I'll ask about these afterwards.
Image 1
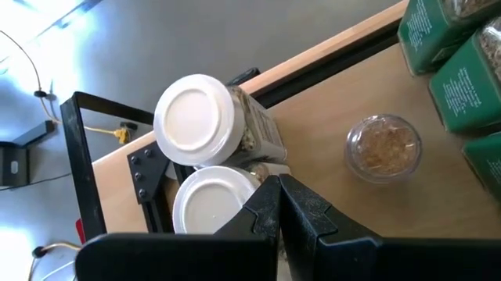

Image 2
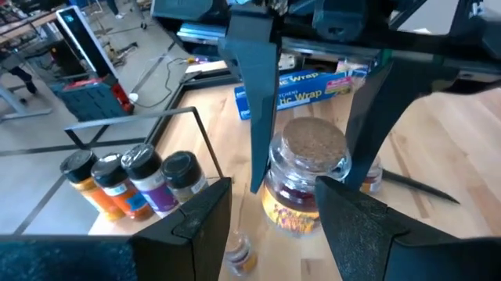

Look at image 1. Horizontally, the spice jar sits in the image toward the right.
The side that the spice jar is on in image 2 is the left.
